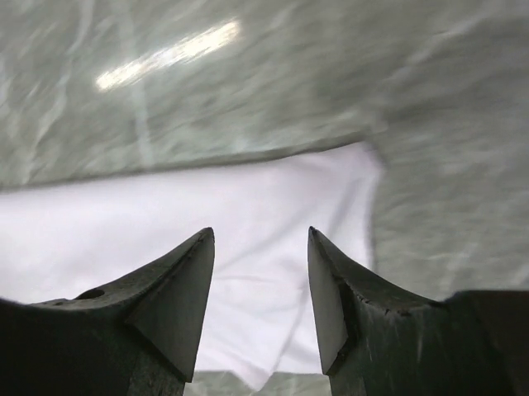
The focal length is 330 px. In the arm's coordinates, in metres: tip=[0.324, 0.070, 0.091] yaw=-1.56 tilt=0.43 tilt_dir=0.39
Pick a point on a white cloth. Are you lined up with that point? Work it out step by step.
White cloth: pixel (74, 237)
Spot straight below the gripper: (285, 169)
Offset right in the picture ≈ -0.184 m
Offset up in the picture ≈ -0.074 m
Picture right, in the arm's axes = (cos(yaw), sin(yaw)) = (cos(-1.56), sin(-1.56)) = (0.011, -1.000)
Picture up, in the arm's axes = (-sin(yaw), cos(yaw)) = (1.000, 0.011)
Move = offset right × picture right + offset up × picture up = -0.184 × (0.011, -1.000) + (-0.074) × (1.000, 0.011) = (-0.076, 0.183) m
Target = tip + move = (0.324, 0.070) + (-0.076, 0.183) = (0.248, 0.253) m
Length of the move = √((-0.076)² + 0.183²) = 0.198 m
Lined up (within 0.02 m)? 0.198 ≥ 0.02, so no
